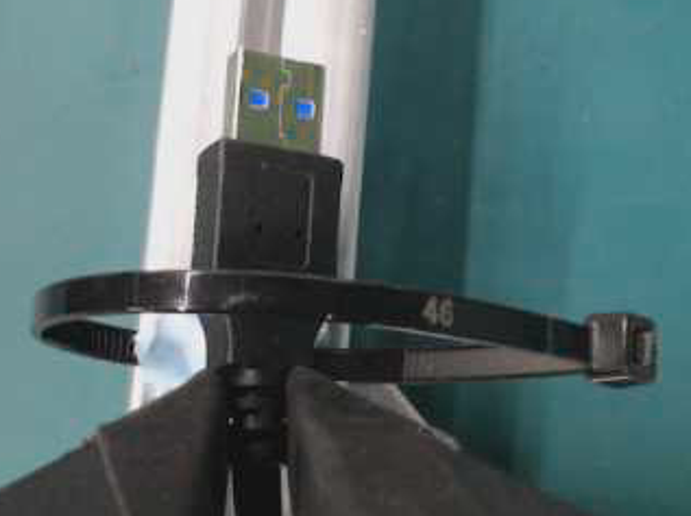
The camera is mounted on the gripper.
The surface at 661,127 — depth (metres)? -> 0.240 metres
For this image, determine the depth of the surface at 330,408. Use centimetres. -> 13.3 centimetres
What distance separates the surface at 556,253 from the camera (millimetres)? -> 231 millimetres
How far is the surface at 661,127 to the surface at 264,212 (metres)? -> 0.096 metres
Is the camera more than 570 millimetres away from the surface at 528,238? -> nope
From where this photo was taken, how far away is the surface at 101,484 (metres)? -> 0.103 metres
